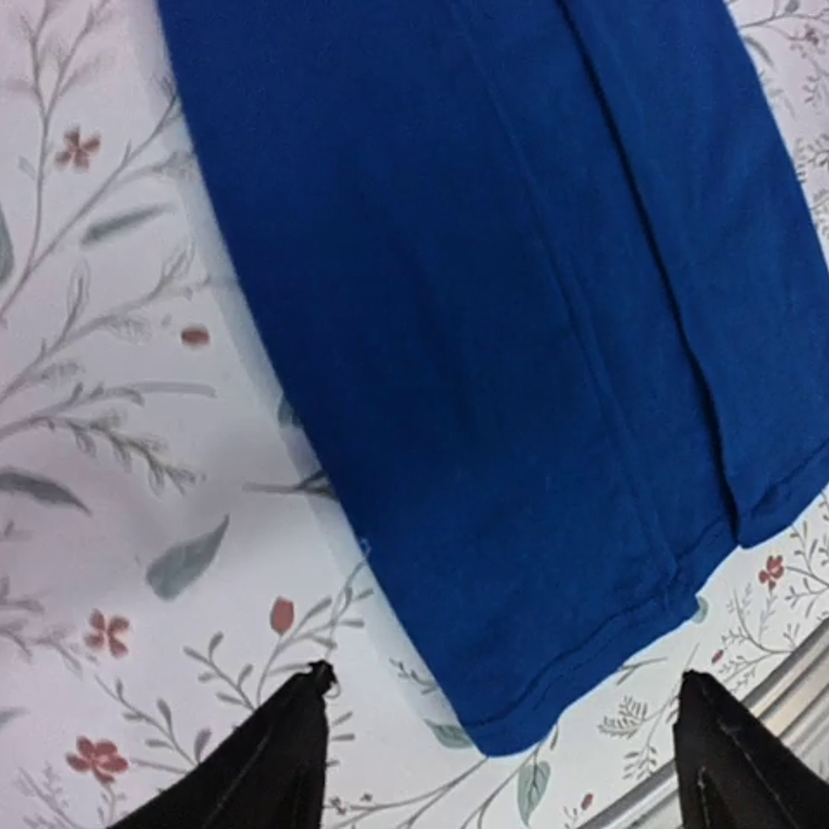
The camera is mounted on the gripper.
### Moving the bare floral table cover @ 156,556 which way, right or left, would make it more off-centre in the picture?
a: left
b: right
a

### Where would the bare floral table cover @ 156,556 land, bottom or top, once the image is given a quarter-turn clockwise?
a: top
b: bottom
a

